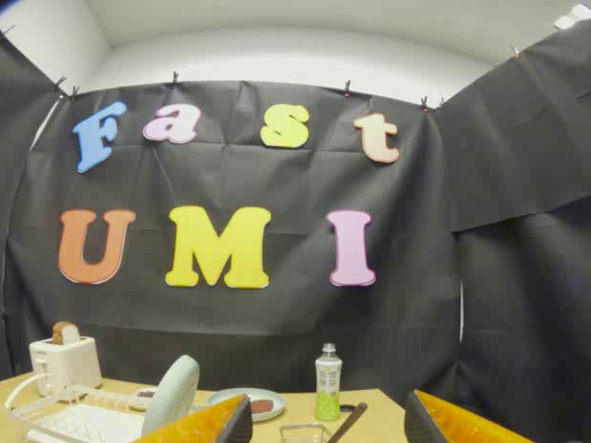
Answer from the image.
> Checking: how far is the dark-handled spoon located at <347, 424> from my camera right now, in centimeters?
32.3 cm
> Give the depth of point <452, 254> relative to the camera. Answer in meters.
1.091 m
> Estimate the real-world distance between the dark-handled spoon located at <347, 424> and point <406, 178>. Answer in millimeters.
1081 mm
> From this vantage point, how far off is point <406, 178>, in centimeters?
119.1 cm
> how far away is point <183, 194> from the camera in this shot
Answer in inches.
41.5 in
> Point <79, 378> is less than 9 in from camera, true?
No
